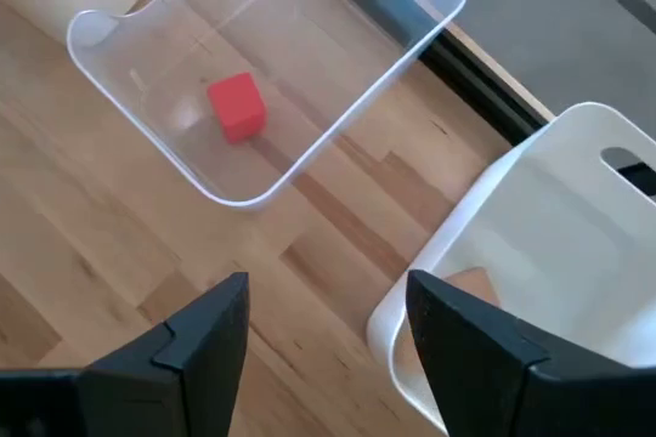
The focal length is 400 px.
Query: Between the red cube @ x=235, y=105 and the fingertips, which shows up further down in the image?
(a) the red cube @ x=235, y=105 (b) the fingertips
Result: (b) the fingertips
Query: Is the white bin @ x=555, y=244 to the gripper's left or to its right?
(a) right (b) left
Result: (a) right
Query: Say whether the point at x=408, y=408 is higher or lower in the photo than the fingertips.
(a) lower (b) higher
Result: (a) lower
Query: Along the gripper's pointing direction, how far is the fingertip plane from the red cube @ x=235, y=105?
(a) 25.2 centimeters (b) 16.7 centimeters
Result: (b) 16.7 centimeters
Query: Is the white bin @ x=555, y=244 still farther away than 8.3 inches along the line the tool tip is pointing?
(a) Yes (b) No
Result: (b) No
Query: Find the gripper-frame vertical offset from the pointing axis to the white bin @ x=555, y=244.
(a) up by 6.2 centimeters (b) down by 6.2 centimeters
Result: (b) down by 6.2 centimeters
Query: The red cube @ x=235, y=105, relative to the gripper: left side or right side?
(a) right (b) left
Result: (b) left
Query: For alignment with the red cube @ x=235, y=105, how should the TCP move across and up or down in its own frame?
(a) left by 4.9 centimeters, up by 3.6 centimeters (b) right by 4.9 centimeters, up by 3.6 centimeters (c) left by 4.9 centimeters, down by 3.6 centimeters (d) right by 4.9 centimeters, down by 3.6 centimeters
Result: (a) left by 4.9 centimeters, up by 3.6 centimeters
